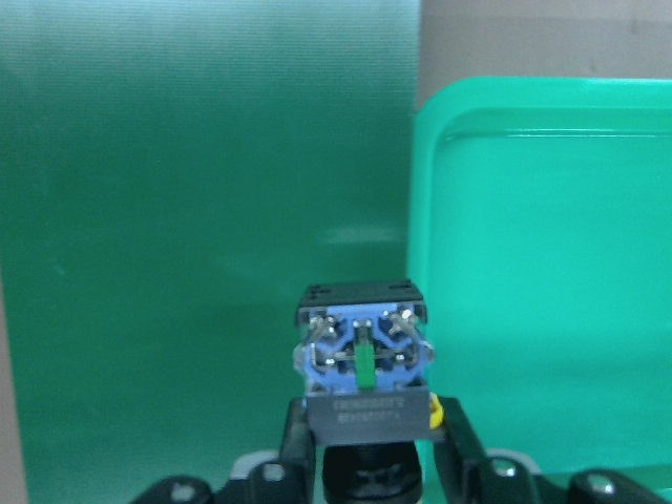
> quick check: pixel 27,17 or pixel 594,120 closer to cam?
pixel 27,17
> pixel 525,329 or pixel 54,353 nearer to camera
pixel 54,353
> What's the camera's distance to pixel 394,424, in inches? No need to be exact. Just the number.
5
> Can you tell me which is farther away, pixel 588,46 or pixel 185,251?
pixel 588,46
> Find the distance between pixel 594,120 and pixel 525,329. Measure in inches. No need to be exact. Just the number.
5
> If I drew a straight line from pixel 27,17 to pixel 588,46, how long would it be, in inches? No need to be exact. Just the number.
10
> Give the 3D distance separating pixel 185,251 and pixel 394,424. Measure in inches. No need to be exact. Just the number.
5
